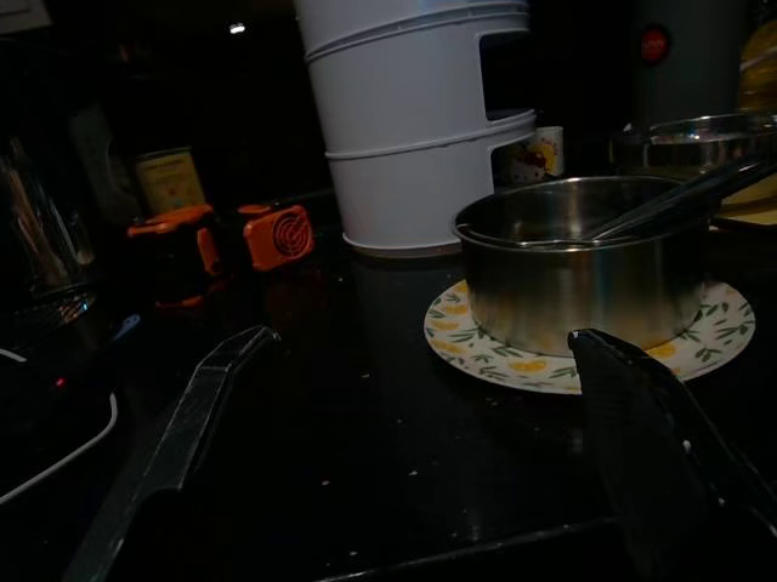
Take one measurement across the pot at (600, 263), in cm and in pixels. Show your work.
Actual size ≈ 12.8 cm
Opposite edges: (465, 276), (701, 254)
Size in the image = √((701 − 465)² + (276 − 254)²) = 237 px
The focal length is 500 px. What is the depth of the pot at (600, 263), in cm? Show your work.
Distance from the camera = focal length × actual size ÷ size in the image = 500 × 12.8 ÷ 237 = 27.0 cm
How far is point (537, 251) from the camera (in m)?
0.256
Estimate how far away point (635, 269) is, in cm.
24.6
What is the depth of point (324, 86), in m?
0.487
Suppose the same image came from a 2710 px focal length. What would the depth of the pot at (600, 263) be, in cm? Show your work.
Distance from the camera = focal length × actual size ÷ size in the image = 2710 × 12.8 ÷ 237 = 146.4 cm
